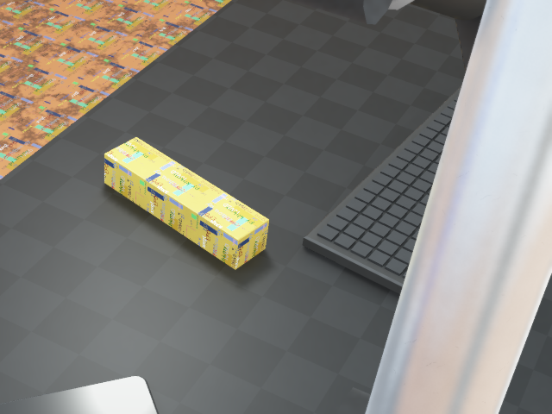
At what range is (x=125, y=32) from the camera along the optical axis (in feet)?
10.36

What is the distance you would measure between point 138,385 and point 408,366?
1.118ft

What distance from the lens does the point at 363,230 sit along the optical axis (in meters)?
0.99

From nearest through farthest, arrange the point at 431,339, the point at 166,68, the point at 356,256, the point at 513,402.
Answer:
the point at 431,339 < the point at 513,402 < the point at 356,256 < the point at 166,68

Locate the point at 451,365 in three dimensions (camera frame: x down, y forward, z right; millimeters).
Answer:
(82, 516, 91)

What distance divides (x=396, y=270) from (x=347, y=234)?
0.07m

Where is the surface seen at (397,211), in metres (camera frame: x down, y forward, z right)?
(0.005, 1.017, 0.124)

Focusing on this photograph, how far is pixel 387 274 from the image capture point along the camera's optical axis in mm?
944

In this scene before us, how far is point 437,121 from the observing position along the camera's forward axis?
3.802ft

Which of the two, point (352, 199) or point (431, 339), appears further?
point (352, 199)

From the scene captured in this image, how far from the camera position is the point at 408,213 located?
1.02 m

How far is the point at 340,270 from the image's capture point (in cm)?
96.3

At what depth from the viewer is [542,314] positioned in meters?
0.95

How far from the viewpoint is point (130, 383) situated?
0.81 m

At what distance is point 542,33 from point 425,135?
701 mm

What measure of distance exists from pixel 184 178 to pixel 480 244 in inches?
21.21

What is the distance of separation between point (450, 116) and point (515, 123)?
726 mm

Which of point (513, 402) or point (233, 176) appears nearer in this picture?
point (513, 402)

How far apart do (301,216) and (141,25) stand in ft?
7.57

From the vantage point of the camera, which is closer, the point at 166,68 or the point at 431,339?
the point at 431,339

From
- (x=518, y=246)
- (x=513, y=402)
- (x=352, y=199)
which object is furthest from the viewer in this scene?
(x=352, y=199)

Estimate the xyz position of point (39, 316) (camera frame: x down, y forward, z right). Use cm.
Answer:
(9.6, 87.2, -20.7)

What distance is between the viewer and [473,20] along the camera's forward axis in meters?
0.63
